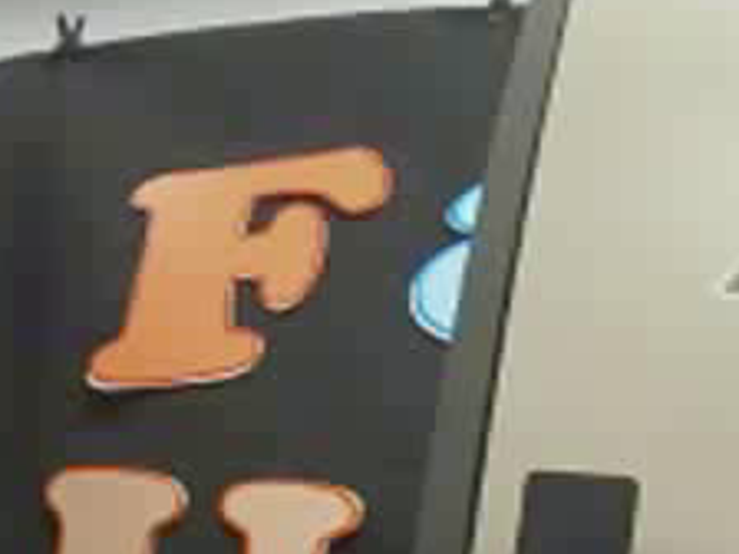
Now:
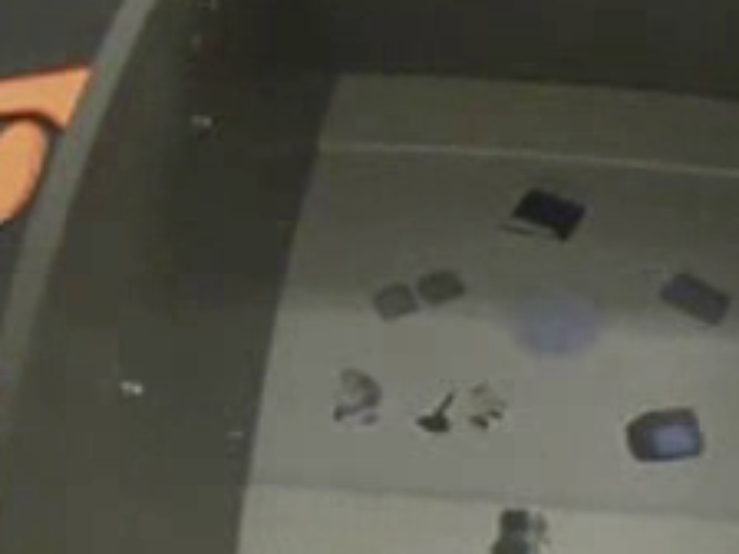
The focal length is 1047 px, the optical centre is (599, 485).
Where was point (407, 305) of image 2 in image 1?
out of view
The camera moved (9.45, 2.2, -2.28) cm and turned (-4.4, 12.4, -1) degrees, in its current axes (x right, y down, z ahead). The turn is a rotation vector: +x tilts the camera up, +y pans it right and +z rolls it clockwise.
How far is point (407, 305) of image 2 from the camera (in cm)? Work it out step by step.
In image 1: out of view, so can't triangulate
Depth by eye ≈ 67.6 cm
